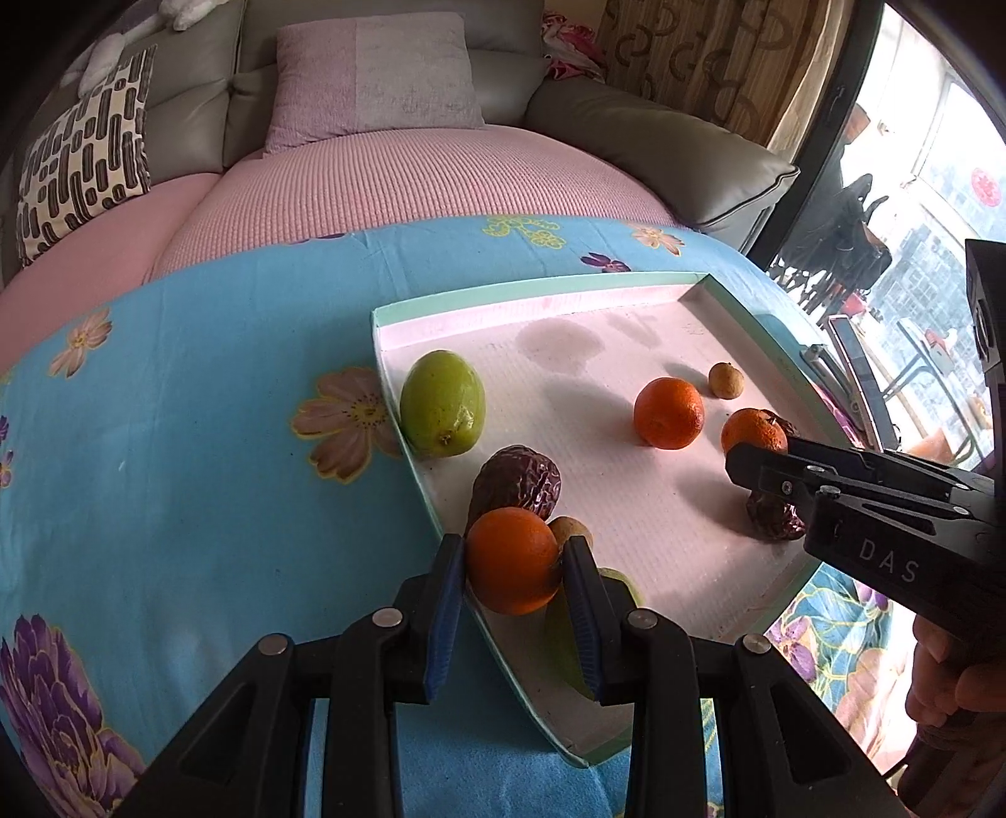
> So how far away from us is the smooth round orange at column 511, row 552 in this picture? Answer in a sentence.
From the viewpoint of this photo, the smooth round orange at column 511, row 552 is 112 mm away.
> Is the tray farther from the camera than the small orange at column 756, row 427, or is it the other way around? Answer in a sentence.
Measured from the camera, the farther of the tray and the small orange at column 756, row 427 is the tray.
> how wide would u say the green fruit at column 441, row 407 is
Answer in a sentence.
The real width of the green fruit at column 441, row 407 is roughly 36 mm.
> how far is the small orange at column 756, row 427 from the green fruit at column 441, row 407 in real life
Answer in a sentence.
A straight line from the green fruit at column 441, row 407 to the small orange at column 756, row 427 would be 140 mm long.
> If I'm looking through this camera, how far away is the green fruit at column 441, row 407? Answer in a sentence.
The green fruit at column 441, row 407 appears at a camera distance of 156 mm.
